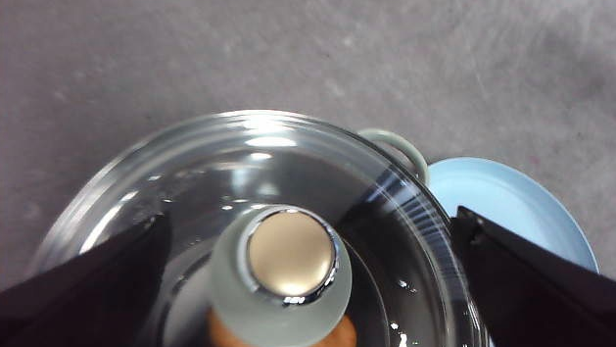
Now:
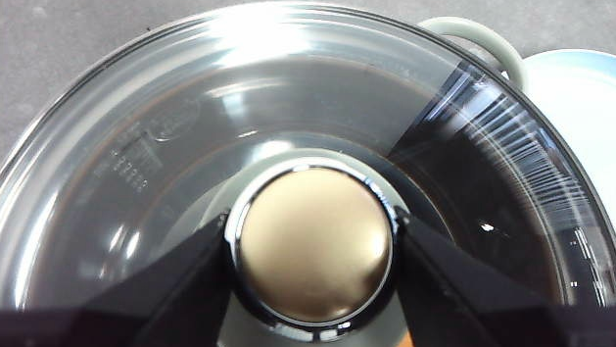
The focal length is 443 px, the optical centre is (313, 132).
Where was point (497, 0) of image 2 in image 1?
[420, 117]
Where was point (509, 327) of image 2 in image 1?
on the gripper
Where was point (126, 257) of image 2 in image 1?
hidden
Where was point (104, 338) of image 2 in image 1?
on the gripper
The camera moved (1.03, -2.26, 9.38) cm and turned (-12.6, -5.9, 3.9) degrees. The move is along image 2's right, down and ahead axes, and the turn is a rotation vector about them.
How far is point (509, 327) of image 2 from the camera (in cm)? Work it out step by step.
Match in image 1: it moves with the camera, so can't triangulate
Depth by eye ≈ 6.5 cm
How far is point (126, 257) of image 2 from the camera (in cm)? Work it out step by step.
Match in image 1: hidden, so can't triangulate
Depth by eye ≈ 19.7 cm
